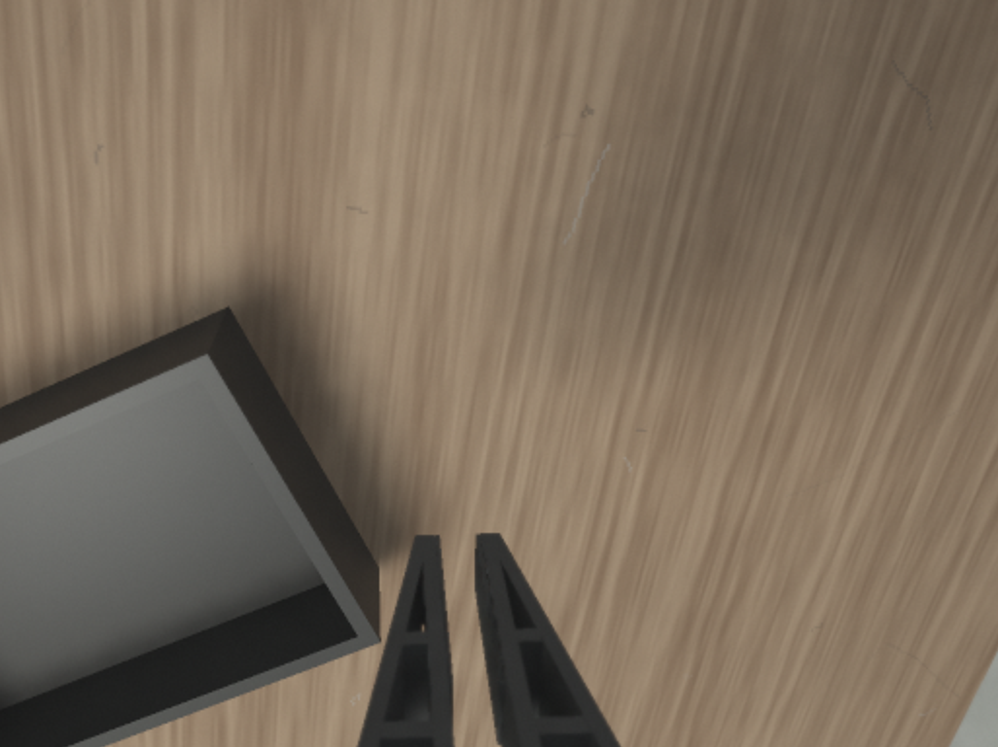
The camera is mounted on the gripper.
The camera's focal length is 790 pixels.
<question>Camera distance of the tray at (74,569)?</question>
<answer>212 mm</answer>
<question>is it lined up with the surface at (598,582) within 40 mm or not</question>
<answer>no</answer>
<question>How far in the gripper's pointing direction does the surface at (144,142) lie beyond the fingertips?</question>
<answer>57 mm</answer>
